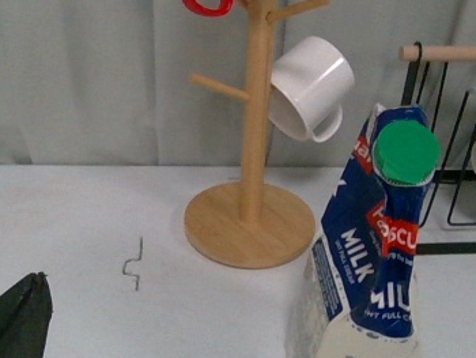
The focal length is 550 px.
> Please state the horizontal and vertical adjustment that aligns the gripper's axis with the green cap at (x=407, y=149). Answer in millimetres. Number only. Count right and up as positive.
85, -54
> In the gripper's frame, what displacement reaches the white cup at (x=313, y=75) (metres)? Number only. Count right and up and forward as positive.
0.077, -0.094, 0.357
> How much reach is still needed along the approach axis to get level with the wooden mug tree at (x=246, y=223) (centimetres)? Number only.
34.1
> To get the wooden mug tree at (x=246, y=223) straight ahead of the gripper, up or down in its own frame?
down
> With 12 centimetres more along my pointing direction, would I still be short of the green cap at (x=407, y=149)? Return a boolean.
True
